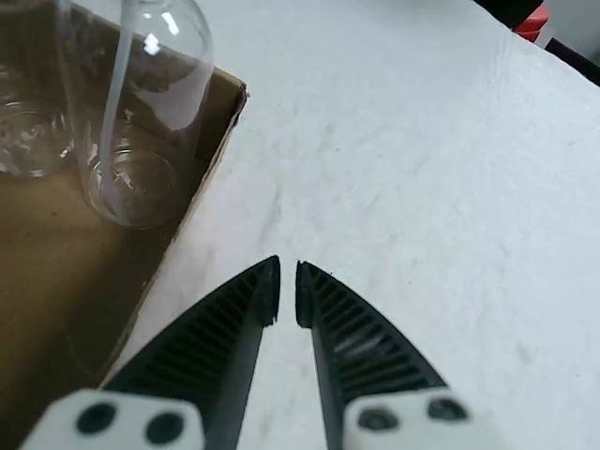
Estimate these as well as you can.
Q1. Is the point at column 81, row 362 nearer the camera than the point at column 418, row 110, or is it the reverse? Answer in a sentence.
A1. The point at column 81, row 362 is the nearer one.

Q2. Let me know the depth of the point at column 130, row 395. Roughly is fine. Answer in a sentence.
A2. The camera is 3 inches from the point at column 130, row 395.

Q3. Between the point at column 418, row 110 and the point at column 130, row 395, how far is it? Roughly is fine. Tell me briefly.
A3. About 11 inches.

